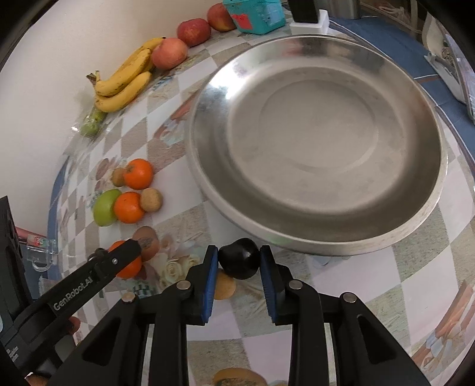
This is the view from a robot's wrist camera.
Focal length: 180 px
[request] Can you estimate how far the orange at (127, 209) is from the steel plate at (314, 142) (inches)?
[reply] Measured point to point, the steel plate at (314, 142) and the orange at (127, 209) are 7.5 inches apart.
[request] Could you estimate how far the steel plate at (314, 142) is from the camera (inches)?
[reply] The steel plate at (314, 142) has a depth from the camera of 5.4 inches.
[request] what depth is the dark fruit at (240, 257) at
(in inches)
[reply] The dark fruit at (240, 257) appears at a camera distance of 4.3 inches.
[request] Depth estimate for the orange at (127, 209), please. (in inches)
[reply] Looking through the camera, the orange at (127, 209) is about 6.6 inches away.
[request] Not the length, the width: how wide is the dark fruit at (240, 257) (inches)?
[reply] To grasp the dark fruit at (240, 257), the gripper must open about 1.0 inches.
